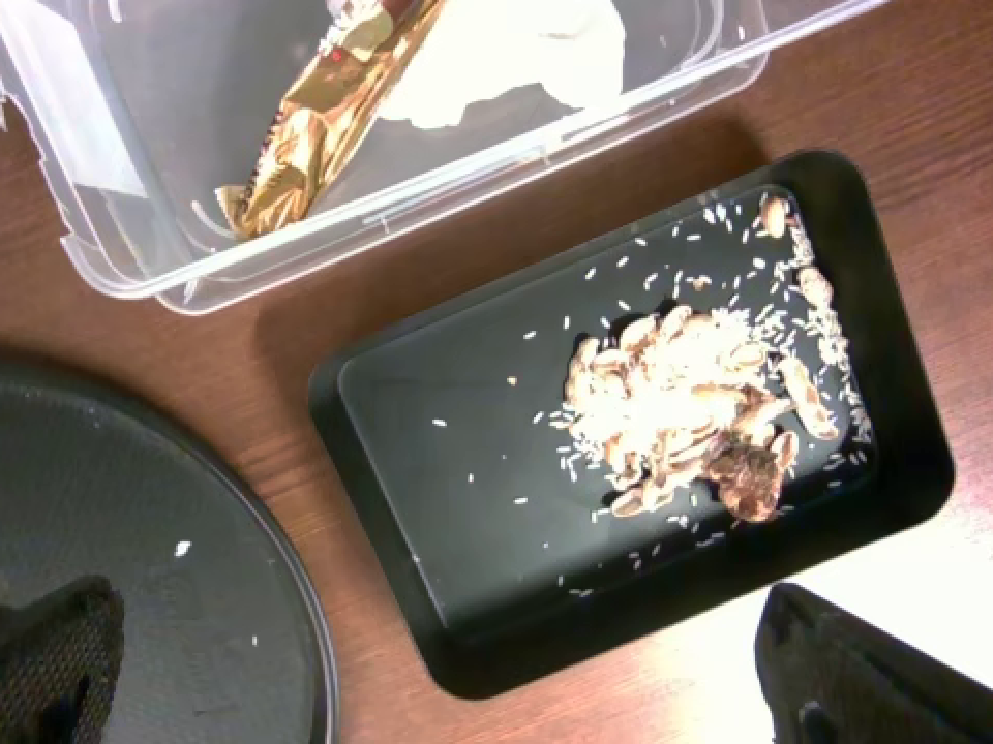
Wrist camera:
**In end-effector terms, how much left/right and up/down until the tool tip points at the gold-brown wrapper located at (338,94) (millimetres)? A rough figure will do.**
42 mm to the left / 60 mm up

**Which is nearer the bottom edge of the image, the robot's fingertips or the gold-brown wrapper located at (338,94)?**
the robot's fingertips

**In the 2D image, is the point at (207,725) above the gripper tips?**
no

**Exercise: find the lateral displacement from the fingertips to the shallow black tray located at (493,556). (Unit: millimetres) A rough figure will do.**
30 mm to the right

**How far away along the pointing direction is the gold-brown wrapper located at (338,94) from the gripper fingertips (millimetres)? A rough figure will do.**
233 mm

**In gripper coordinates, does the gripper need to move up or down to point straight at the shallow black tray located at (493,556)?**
down

